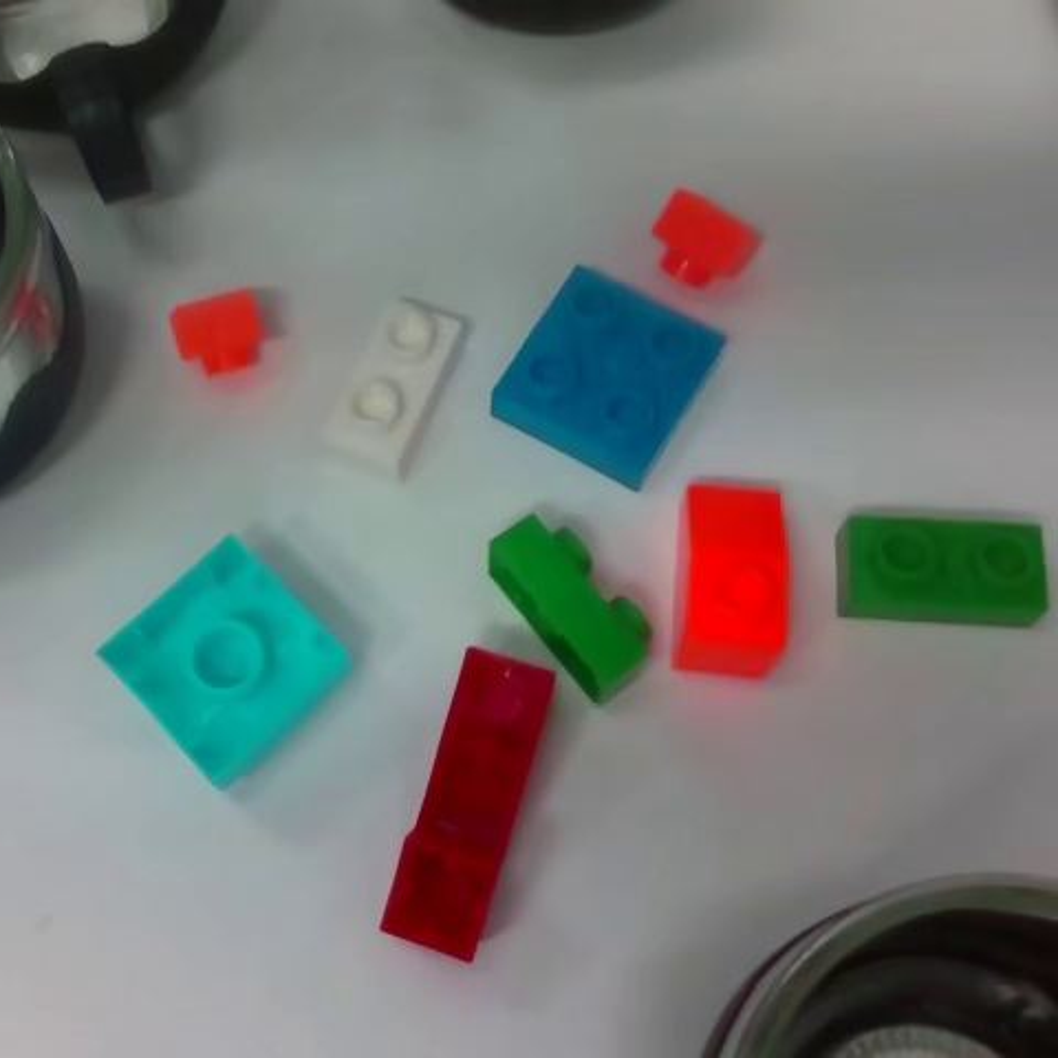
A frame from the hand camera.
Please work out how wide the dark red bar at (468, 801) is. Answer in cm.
1.5 centimetres

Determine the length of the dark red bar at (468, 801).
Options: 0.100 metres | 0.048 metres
0.048 metres

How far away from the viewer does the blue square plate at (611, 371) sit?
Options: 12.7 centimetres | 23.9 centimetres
23.9 centimetres

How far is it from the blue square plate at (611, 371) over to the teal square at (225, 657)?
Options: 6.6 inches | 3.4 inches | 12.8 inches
3.4 inches

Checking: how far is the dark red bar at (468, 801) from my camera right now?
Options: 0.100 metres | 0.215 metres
0.215 metres

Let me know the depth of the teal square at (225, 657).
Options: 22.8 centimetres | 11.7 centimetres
22.8 centimetres

